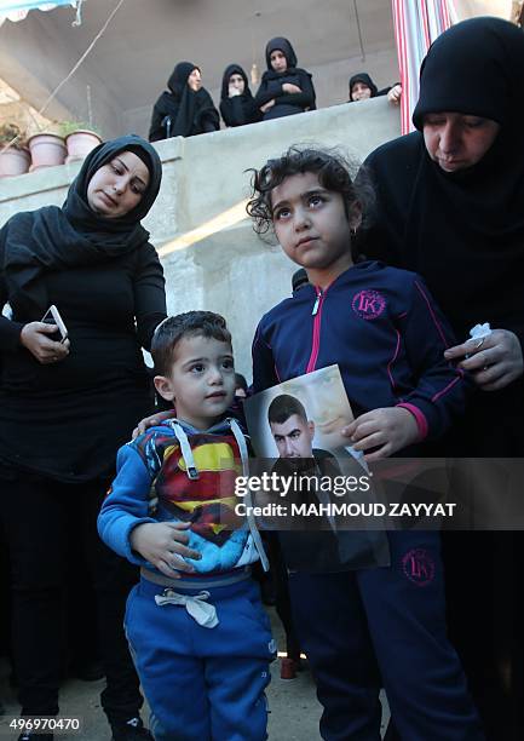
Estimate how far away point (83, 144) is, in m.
5.80
